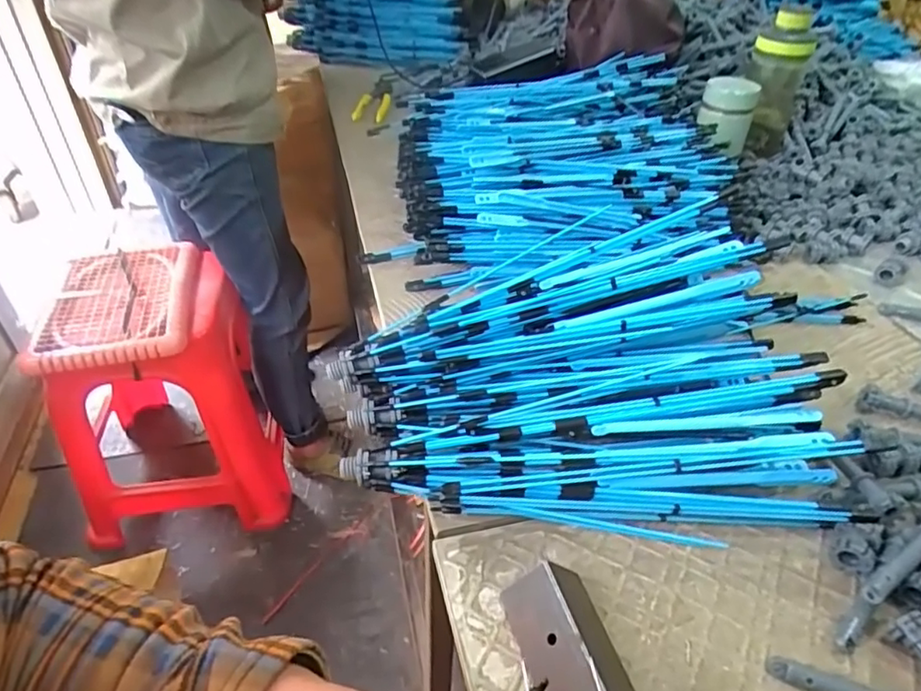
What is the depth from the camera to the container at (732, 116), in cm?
77.6
